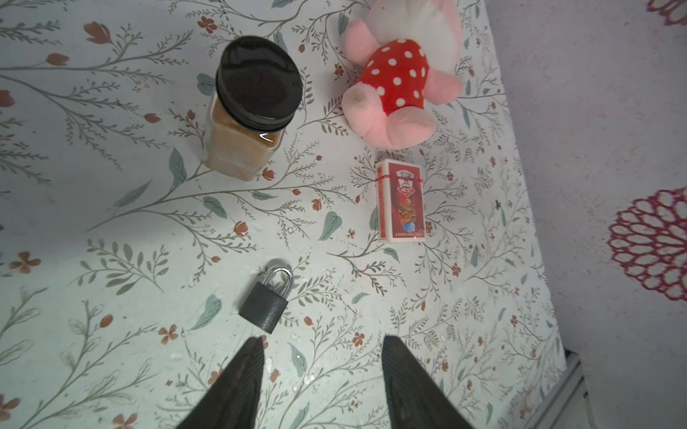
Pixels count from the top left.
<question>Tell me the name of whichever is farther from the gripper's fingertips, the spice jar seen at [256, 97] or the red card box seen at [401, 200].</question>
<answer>The red card box.</answer>
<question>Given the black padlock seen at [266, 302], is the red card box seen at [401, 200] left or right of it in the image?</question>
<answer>Right.</answer>
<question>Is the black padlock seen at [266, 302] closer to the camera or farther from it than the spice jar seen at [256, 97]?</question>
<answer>Farther.</answer>
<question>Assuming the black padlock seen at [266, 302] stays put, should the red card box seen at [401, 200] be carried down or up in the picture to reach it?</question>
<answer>Down.</answer>
